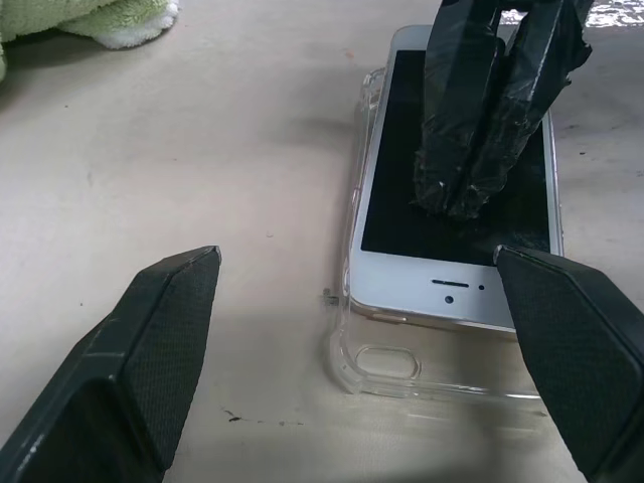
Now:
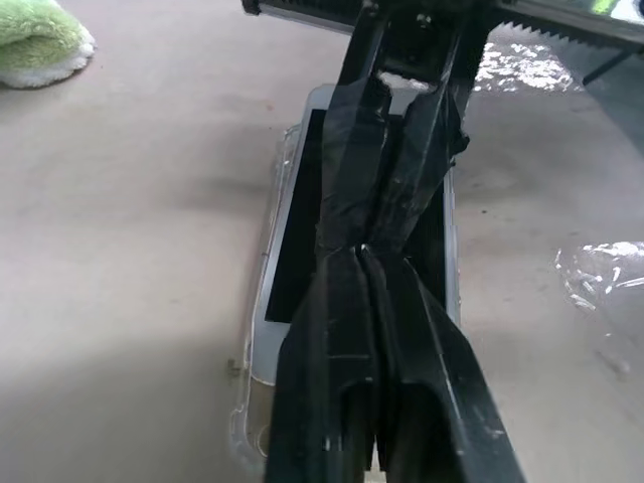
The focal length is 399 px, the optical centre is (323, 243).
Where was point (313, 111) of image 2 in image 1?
[398, 52]
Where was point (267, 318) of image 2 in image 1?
[362, 247]
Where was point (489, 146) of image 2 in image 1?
[587, 86]
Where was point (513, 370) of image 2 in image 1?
hidden
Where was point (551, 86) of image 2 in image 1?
out of view
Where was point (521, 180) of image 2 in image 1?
[625, 120]
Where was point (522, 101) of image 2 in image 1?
[626, 36]
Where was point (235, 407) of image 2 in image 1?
[337, 328]
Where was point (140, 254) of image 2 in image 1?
[235, 193]
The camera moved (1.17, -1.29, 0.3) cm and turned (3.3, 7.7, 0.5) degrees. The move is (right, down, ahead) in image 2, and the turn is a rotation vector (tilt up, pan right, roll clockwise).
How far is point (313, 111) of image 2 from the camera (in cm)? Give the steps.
In image 1: (398, 52)
Lens distortion: small
With the camera's turn undone = (398, 52) rotated by (-3.3, -7.7, -0.5) degrees = (341, 82)
Shift in y = 82 - 111 = -29 px
Pixels from centre = 82 - 243 = -161 px
Depth = (focal length * move down - pixels from centre * move ahead) / shift = (399 * (-1.29) - (-161) * 0.3) / (-29) = (-514.71 - (-48.3)) / (-29) = -466.41 / (-29) = 16.1 cm
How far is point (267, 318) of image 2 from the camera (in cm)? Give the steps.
In image 1: (362, 247)
Lens distortion: small
With the camera's turn undone = (362, 247) rotated by (-3.3, -7.7, -0.5) degrees = (308, 270)
Shift in y = 270 - 318 = -48 px
Pixels from centre = 270 - 243 = 27 px
Depth = (focal length * move down - pixels from centre * move ahead) / shift = (399 * (-1.29) - 27 * 0.3) / (-48) = (-514.71 - 8.1) / (-48) = -522.81 / (-48) = 10.9 cm
